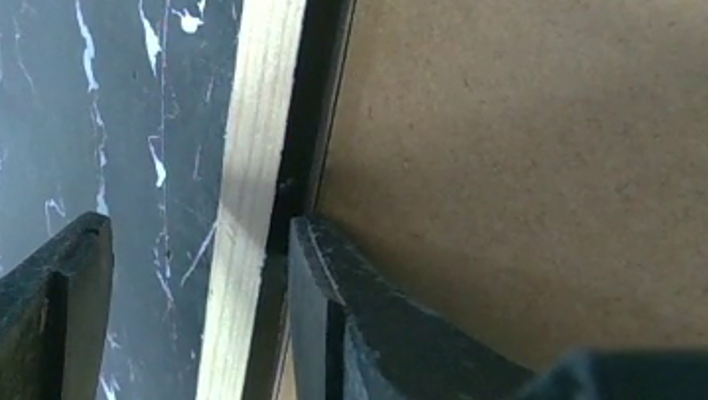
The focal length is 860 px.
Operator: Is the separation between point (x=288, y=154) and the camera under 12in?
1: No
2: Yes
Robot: 2
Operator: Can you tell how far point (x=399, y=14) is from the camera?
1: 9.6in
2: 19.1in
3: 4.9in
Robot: 3
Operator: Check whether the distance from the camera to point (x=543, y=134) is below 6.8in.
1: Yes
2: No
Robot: 1
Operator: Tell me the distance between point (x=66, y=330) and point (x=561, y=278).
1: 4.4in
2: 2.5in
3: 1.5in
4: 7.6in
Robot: 2
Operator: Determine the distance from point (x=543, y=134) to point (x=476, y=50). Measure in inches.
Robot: 0.6in.
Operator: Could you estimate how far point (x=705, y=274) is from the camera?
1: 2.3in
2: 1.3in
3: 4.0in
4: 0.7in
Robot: 3
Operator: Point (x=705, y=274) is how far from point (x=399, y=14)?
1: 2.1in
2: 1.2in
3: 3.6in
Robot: 1
